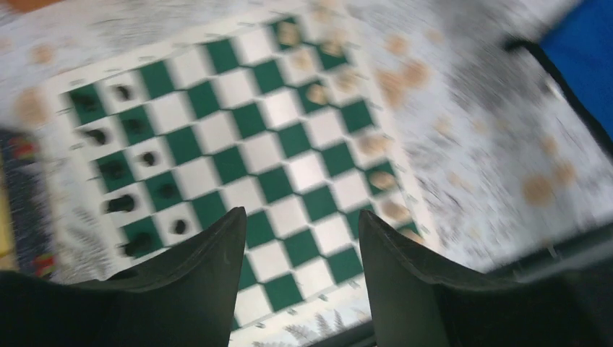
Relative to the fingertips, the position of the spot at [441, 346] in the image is lower.
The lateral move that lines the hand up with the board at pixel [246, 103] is 6.4 centimeters to the left.
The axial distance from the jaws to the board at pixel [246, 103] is 19.2 centimeters.
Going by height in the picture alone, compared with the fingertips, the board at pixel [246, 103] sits higher.
